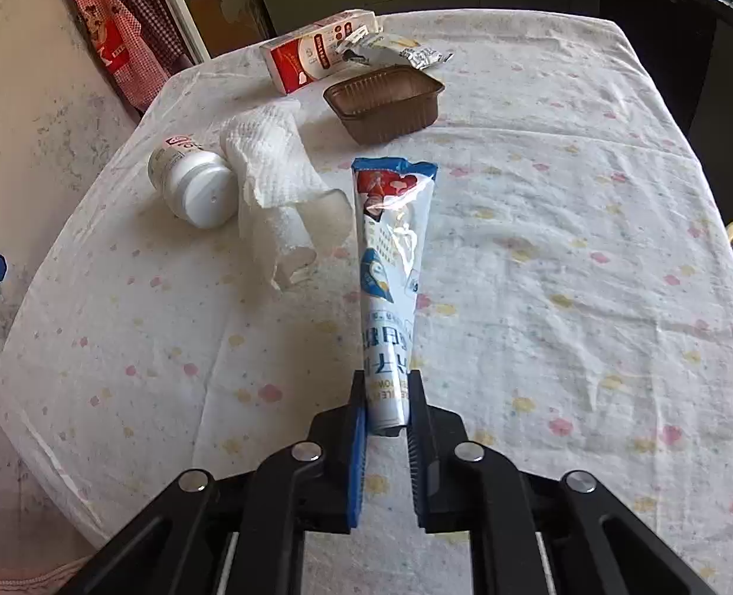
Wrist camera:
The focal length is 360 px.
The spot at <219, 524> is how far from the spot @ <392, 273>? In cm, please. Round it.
I get 9 cm.

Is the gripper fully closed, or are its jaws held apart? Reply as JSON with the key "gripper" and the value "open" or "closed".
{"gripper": "open"}

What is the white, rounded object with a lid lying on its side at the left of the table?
It is a white plastic bottle or jar.

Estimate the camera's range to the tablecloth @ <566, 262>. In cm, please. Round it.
It's 15 cm away.

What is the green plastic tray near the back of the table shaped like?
It's brown, not green; a rectangular tray.

